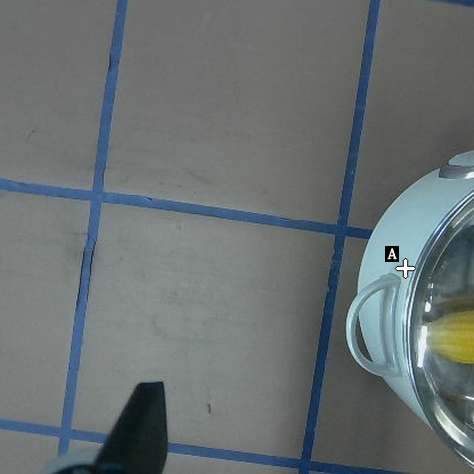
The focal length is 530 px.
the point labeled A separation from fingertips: 23cm
